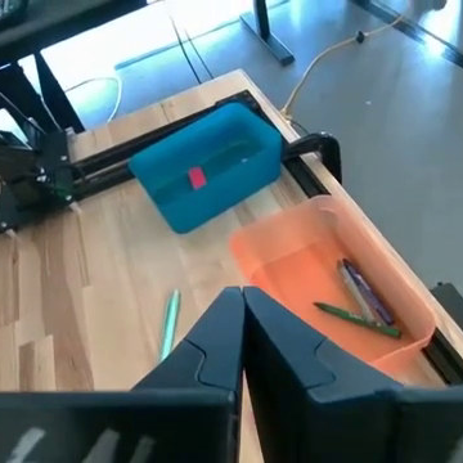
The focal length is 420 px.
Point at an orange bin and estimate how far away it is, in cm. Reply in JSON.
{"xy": [291, 248], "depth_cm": 49.3}
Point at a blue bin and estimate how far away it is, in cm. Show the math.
Location: (225, 148)
Edges: (152, 199), (274, 127)
Span in pixels = √((274 - 152)² + (199 - 127)²) = 142 px
Actual span ≈ 20.1 cm
Distance = focal length × actual span / span in pixels = 420 × 20.1 / 142 = 59.5 cm
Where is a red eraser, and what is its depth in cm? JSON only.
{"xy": [196, 171], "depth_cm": 62.8}
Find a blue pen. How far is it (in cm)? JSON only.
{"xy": [350, 268], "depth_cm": 45.6}
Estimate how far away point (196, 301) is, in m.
0.490
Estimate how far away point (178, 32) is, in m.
2.986
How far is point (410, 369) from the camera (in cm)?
38.3
